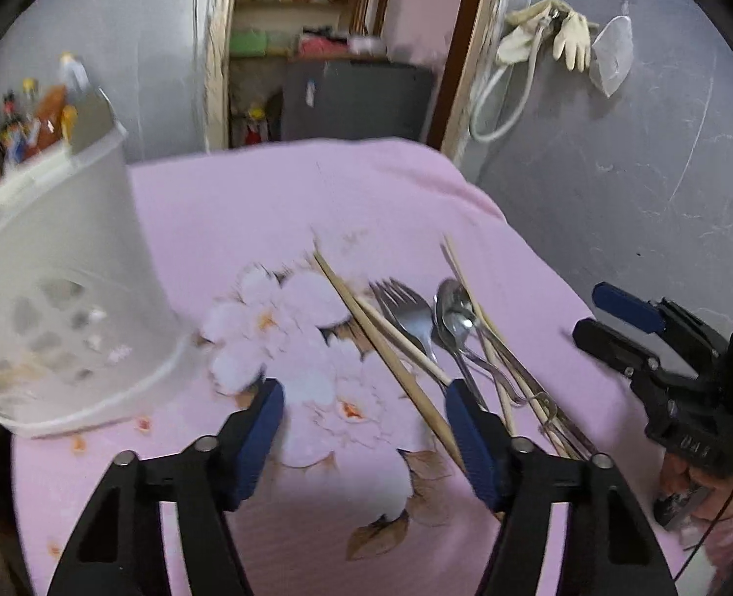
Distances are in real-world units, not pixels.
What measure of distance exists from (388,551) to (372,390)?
0.08m

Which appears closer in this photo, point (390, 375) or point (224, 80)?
point (390, 375)

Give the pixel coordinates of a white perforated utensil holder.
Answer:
(66, 289)

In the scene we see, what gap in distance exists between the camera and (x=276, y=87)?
147.5 cm

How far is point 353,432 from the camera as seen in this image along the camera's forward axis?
13.3cm

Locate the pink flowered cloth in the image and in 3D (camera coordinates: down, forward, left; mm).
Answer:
[272, 211], at (-77, 250, 83)

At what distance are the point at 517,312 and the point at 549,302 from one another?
44 millimetres

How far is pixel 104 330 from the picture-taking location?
8.3cm

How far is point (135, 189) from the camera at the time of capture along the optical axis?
249 millimetres

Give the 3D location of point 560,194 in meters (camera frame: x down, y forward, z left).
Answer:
(-0.288, 0.664, -0.530)

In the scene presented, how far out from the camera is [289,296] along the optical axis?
18.7 cm

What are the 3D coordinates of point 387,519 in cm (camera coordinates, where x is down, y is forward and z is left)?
(9.5, 10.4, -0.9)

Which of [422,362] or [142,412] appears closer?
[142,412]

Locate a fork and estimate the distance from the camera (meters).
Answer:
(404, 313), 0.191 meters

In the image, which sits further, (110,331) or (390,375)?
(390,375)

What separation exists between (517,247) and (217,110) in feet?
2.14

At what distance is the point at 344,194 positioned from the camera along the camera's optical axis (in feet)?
0.95

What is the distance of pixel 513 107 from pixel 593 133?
0.898 ft

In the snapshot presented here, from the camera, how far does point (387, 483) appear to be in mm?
117

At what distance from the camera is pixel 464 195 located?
1.075 ft

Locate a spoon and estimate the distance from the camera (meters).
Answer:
[456, 308], 0.187 meters
